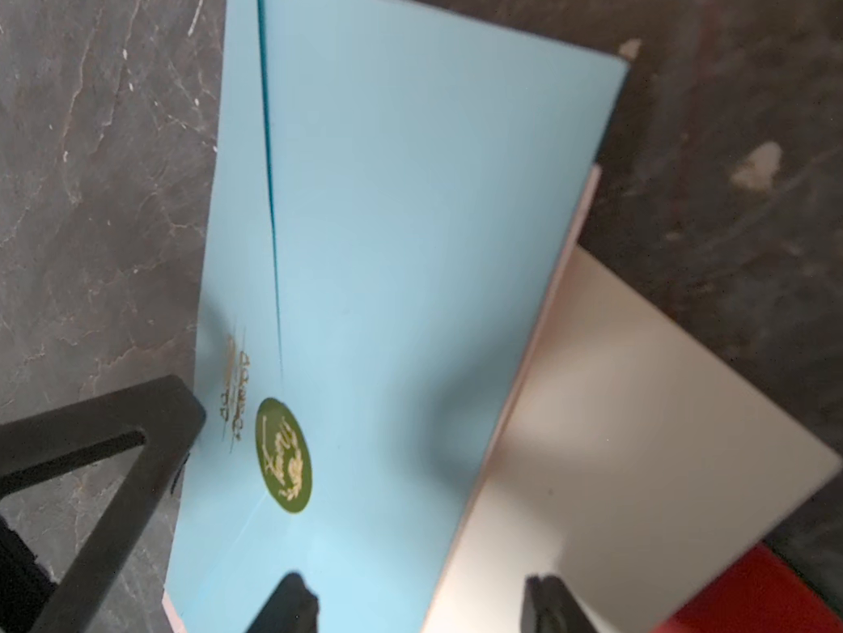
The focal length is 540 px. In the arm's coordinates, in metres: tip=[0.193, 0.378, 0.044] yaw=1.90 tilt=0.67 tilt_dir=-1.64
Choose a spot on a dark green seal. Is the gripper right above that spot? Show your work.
Dark green seal: at (280, 436)
Where the gripper would land: (510, 513)
Gap right in the picture ≈ -0.076 m
Gap up in the picture ≈ -0.006 m (as if seen from straight overhead; perspective puts the point's pixel above the landing spot)
Picture right, in the arm's axes = (cos(yaw), sin(yaw)) = (cos(1.90), sin(1.90)) = (-0.323, 0.946)
Picture up, in the arm's axes = (-sin(yaw), cos(yaw)) = (-0.946, -0.323)
Move = gap right * picture right + gap up * picture up = -0.076 * (-0.323, 0.946) + (-0.006) * (-0.946, -0.323) = (0.030, -0.070) m
New position = tip + move = (0.193, 0.378) + (0.030, -0.070) = (0.223, 0.308) m
Distance to move = sqrt(0.030^2 + (-0.070)^2) = 0.076 m
Lined up (within 0.02 m)? 0.076 >= 0.02, so no
